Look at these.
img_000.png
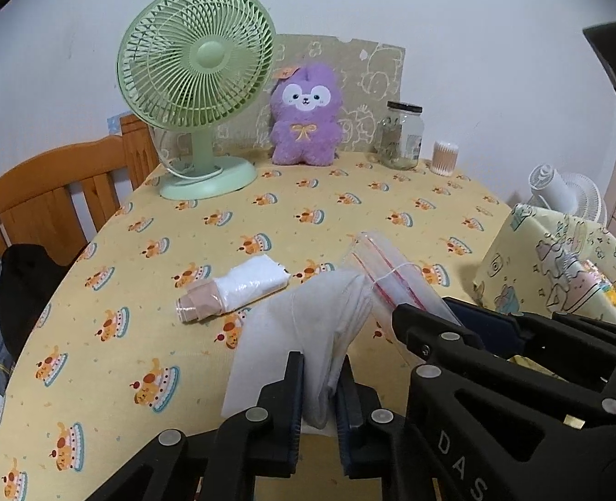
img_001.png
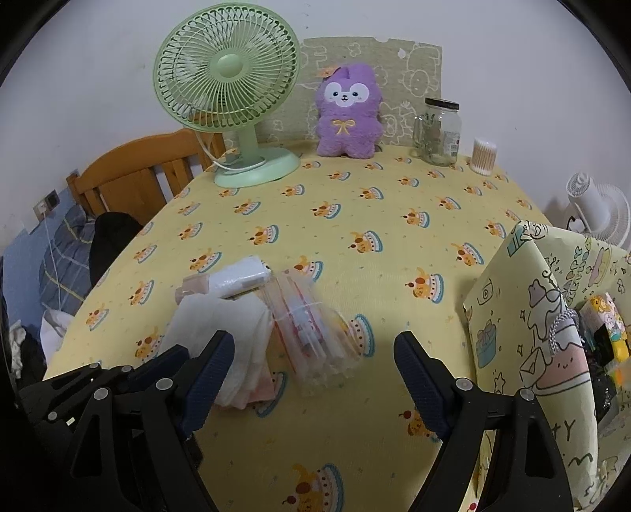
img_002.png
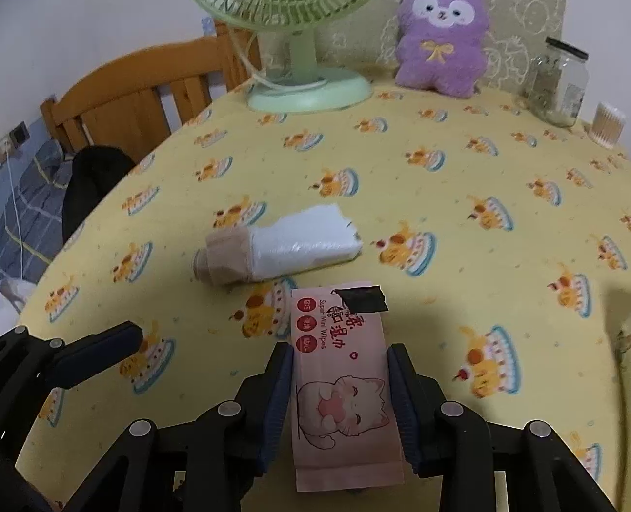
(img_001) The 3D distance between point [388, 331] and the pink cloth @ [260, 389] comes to 0.104m.
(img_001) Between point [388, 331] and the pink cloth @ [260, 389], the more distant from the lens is point [388, 331].
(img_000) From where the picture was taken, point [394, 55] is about 0.505m away.
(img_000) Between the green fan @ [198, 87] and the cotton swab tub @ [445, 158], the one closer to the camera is the green fan.
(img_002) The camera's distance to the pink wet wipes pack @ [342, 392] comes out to 0.104m.
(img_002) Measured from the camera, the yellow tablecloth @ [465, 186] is 0.213m away.
